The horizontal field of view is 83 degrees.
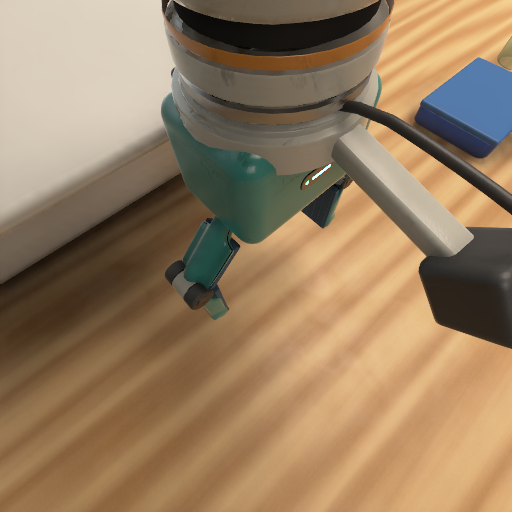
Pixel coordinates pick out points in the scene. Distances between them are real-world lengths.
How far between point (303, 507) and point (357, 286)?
0.174 meters

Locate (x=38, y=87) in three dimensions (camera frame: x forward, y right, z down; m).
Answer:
(0.167, -0.126, -0.097)

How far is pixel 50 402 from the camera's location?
0.228 metres

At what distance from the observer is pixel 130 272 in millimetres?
280

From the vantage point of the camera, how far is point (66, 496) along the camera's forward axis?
0.201 meters

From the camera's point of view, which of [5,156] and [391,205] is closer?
[391,205]

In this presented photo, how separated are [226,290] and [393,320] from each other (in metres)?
0.153

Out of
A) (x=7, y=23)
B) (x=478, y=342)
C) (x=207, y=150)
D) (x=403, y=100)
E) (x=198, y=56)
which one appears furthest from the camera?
(x=403, y=100)

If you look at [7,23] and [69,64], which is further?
[7,23]

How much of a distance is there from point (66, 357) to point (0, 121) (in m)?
0.182

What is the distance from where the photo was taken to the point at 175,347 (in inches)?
9.75

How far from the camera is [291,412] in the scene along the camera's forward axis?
0.225 metres

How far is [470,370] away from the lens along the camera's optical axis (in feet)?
0.788

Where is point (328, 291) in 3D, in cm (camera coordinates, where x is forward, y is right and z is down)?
(27.2, 6.8, 3.3)

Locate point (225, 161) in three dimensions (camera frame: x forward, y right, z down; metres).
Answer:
(0.088, -0.009, -0.029)

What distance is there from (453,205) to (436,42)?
0.336 m

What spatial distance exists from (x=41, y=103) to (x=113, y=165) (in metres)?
0.062

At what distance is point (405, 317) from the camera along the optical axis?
0.854 feet

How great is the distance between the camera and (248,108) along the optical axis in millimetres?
78

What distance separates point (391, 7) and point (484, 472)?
28.8 cm

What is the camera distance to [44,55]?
18.2cm

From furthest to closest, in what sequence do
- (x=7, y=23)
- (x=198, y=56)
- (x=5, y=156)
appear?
(x=7, y=23) > (x=5, y=156) > (x=198, y=56)

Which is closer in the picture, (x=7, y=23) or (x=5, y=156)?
(x=5, y=156)
